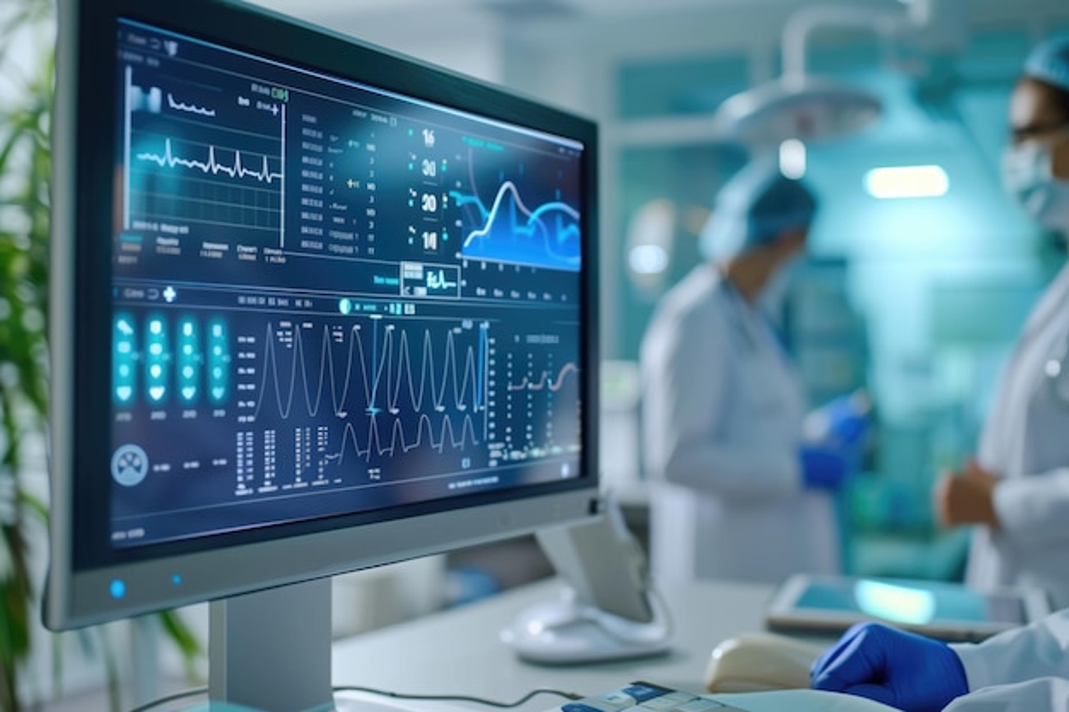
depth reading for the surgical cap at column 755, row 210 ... 3.66 m
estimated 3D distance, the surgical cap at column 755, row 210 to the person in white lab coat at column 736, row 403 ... 0.43 m
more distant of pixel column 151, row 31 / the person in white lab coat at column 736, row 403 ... The person in white lab coat at column 736, row 403
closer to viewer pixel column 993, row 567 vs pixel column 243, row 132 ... Pixel column 243, row 132
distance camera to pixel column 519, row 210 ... 2.14 m
